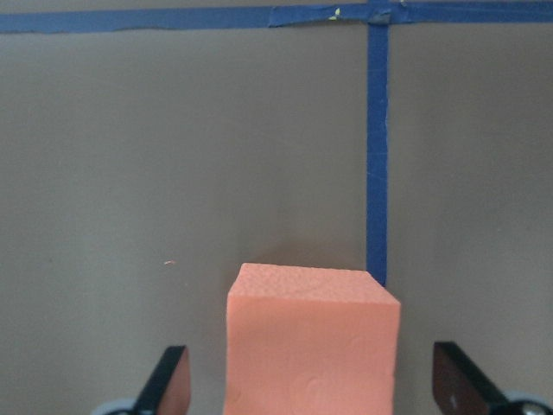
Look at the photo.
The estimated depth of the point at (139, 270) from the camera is 19cm.
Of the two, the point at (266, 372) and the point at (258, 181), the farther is the point at (258, 181).
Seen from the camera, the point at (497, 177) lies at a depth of 19cm.
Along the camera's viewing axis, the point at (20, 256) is 19cm out.
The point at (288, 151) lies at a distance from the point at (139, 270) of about 9cm.
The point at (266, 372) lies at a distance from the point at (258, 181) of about 9cm.
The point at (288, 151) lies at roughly 18cm from the camera.
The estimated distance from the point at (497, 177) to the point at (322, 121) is 9cm.
